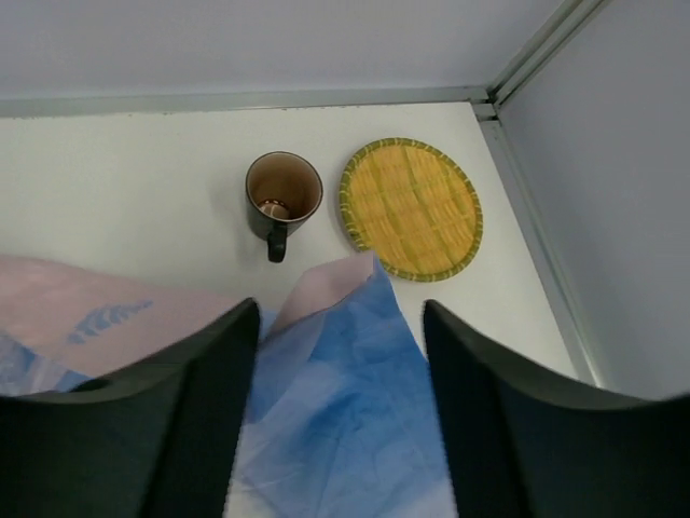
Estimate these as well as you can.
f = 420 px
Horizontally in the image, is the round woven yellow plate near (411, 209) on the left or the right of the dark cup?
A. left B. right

B

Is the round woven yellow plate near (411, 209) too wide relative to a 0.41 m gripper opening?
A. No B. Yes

A

